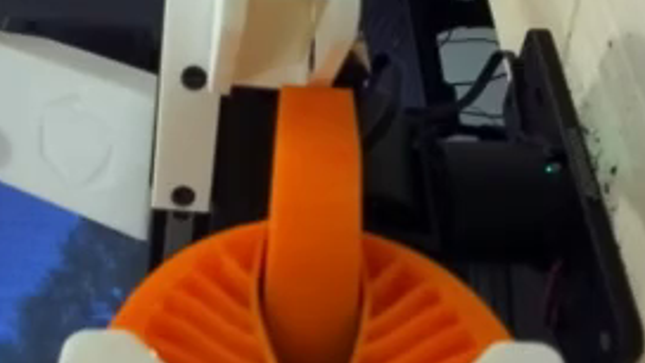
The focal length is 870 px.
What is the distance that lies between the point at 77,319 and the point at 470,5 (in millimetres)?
1491

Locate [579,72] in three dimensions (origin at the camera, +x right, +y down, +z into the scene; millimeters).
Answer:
(127, -54, 437)

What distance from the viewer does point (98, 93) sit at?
0.983 ft

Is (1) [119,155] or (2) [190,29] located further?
(1) [119,155]

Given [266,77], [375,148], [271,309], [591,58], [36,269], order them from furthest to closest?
[36,269] > [591,58] > [375,148] > [266,77] > [271,309]

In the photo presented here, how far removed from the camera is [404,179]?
39.2 cm

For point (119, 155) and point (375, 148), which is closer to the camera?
point (119, 155)

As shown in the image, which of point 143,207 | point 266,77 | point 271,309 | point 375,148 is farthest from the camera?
point 375,148

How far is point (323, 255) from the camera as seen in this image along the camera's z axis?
13.9 centimetres

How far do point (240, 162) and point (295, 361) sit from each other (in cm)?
14.0

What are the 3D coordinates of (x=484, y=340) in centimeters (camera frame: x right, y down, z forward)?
(2.4, 2.4, 13.1)

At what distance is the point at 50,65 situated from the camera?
305 mm

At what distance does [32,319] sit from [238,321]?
2.13m

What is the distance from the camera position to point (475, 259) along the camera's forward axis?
43.0 centimetres

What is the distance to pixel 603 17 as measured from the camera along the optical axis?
411 mm

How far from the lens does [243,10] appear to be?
0.23 metres

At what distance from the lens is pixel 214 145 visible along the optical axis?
0.27 m

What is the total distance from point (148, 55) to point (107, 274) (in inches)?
76.92

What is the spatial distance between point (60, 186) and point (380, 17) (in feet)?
2.25

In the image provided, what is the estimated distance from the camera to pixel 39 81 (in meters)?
0.31

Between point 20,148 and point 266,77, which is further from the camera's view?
point 20,148

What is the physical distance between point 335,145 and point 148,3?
281.0cm

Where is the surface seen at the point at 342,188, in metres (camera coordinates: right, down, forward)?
(0.003, 0.001, 0.146)
